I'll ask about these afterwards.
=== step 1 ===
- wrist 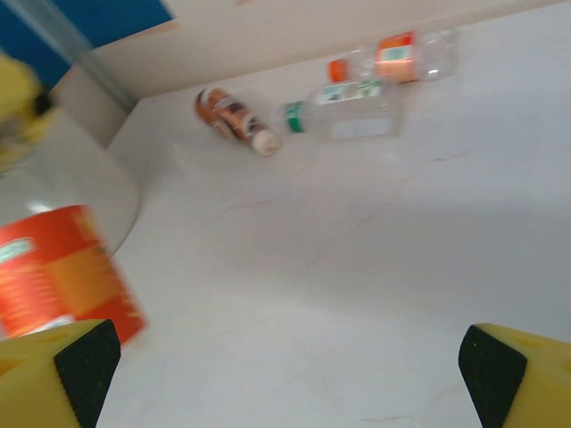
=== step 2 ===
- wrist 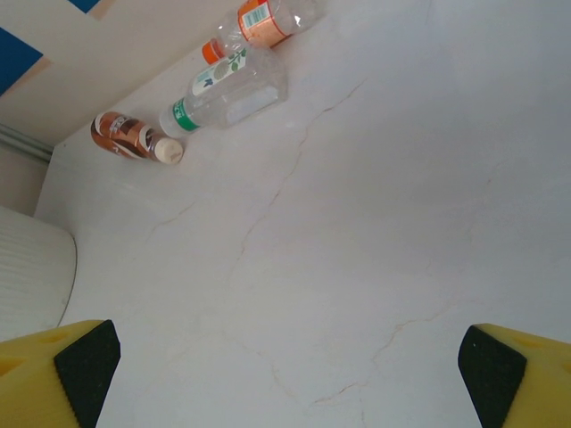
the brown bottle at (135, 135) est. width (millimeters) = 54
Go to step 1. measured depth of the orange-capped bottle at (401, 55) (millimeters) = 404
